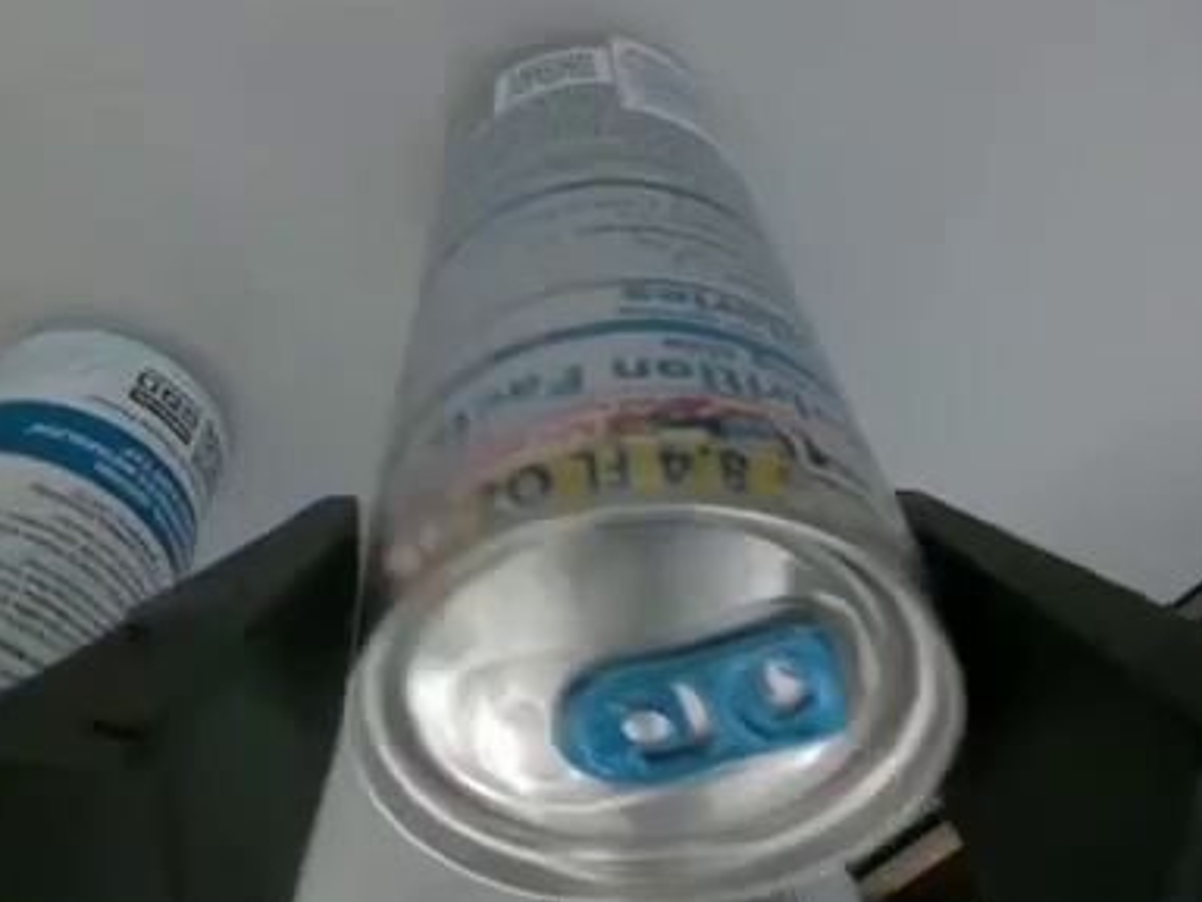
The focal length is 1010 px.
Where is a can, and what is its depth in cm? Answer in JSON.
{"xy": [658, 712], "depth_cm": 8.6}
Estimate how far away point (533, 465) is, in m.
0.088
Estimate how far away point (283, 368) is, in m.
0.224
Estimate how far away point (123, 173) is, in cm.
20.0
